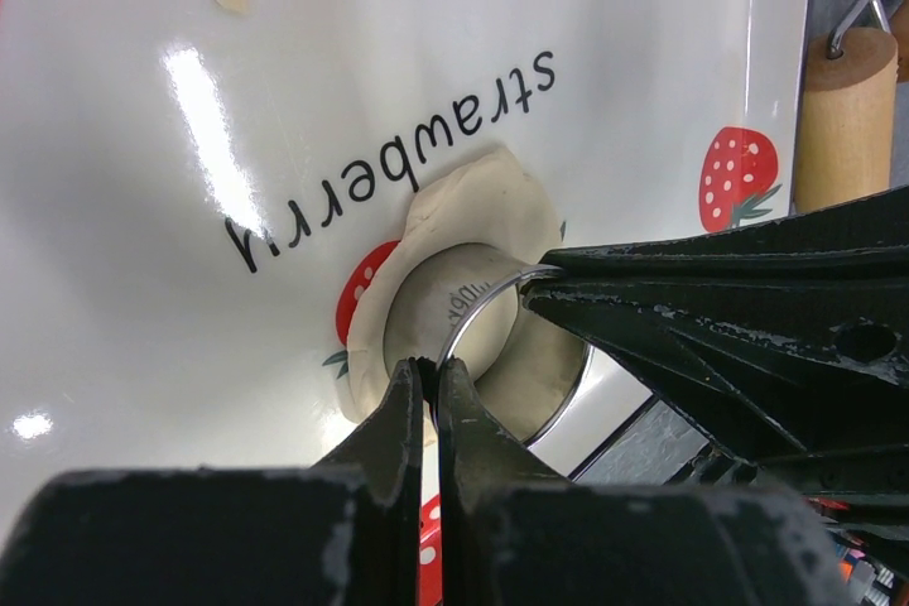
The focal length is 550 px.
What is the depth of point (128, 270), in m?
0.116
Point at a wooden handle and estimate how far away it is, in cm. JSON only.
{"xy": [850, 82], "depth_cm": 22.0}
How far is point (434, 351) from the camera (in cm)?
14.9
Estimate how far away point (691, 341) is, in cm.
13.8
